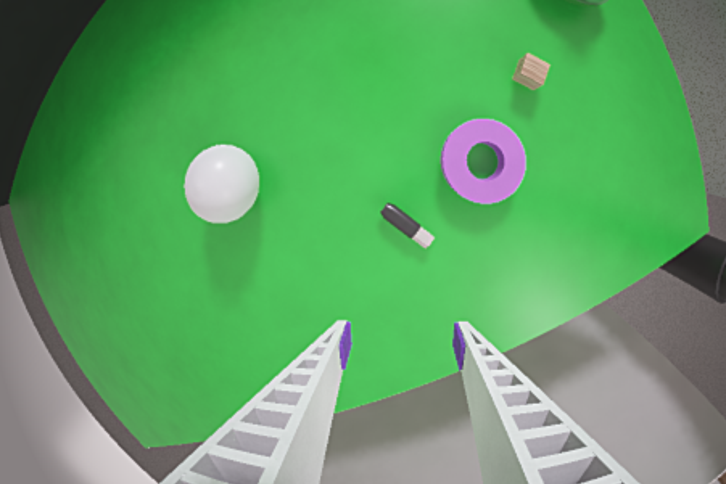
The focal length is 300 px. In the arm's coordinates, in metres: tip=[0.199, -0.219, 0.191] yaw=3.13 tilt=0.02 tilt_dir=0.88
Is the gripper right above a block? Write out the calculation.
Block: pixel (530, 71)
Going straight down, the gripper lands at: (404, 241)
Gap right in the picture ~ 0.100 m
Gap up in the picture ~ 0.152 m
Picture right, in the arm's axes = (cos(yaw), sin(yaw)) = (cos(3.13), sin(3.13)) = (-1.000, 0.012)
Picture up, in the arm's axes = (-sin(yaw), cos(yaw)) = (-0.012, -1.000)
Move = gap right * picture right + gap up * picture up = 0.100 * (-1.000, 0.012) + 0.152 * (-0.012, -1.000) = (-0.102, -0.151) m
Target = tip + move = (0.199, -0.219) + (-0.102, -0.151) = (0.097, -0.370) m
Distance to move = sqrt((-0.102)**2 + (-0.151)**2) = 0.182 m
Lined up (within 0.02 m)? 0.182 >= 0.02, so no
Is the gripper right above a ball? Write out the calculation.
Ball: pixel (221, 184)
Going straight down, the gripper lands at: (404, 241)
Gap right in the picture ~ -0.136 m
Gap up in the picture ~ 0.060 m
Picture right, in the arm's axes = (cos(yaw), sin(yaw)) = (cos(3.13), sin(3.13)) = (-1.000, 0.012)
Picture up, in the arm's axes = (-sin(yaw), cos(yaw)) = (-0.012, -1.000)
Move = gap right * picture right + gap up * picture up = -0.136 * (-1.000, 0.012) + 0.060 * (-0.012, -1.000) = (0.135, -0.062) m
Target = tip + move = (0.199, -0.219) + (0.135, -0.062) = (0.334, -0.281) m
Distance to move = sqrt(0.135**2 + (-0.062)**2) = 0.149 m
Lined up (within 0.02 m)? 0.149 >= 0.02, so no
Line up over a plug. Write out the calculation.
Plug: pixel (406, 224)
Going straight down, the gripper lands at: (404, 241)
Gap right in the picture ~ 0.001 m
Gap up in the picture ~ 0.017 m
Picture right, in the arm's axes = (cos(yaw), sin(yaw)) = (cos(3.13), sin(3.13)) = (-1.000, 0.012)
Picture up, in the arm's axes = (-sin(yaw), cos(yaw)) = (-0.012, -1.000)
Move = gap right * picture right + gap up * picture up = 0.001 * (-1.000, 0.012) + 0.017 * (-0.012, -1.000) = (-0.001, -0.017) m
Target = tip + move = (0.199, -0.219) + (-0.001, -0.017) = (0.198, -0.236) m
Distance to move = sqrt((-0.001)**2 + (-0.017)**2) = 0.017 m
Lined up before moving (within 0.02 m)? 0.017 < 0.02, so yes
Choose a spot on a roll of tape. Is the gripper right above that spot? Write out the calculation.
Roll of tape: pixel (506, 161)
Going straight down, the gripper lands at: (404, 241)
Gap right in the picture ~ 0.080 m
Gap up in the picture ~ 0.073 m
Picture right, in the arm's axes = (cos(yaw), sin(yaw)) = (cos(3.13), sin(3.13)) = (-1.000, 0.012)
Picture up, in the arm's axes = (-sin(yaw), cos(yaw)) = (-0.012, -1.000)
Move = gap right * picture right + gap up * picture up = 0.080 * (-1.000, 0.012) + 0.073 * (-0.012, -1.000) = (-0.081, -0.072) m
Target = tip + move = (0.199, -0.219) + (-0.081, -0.072) = (0.118, -0.291) m
Distance to move = sqrt((-0.081)**2 + (-0.072)**2) = 0.108 m
Lined up (within 0.02 m)? 0.108 >= 0.02, so no
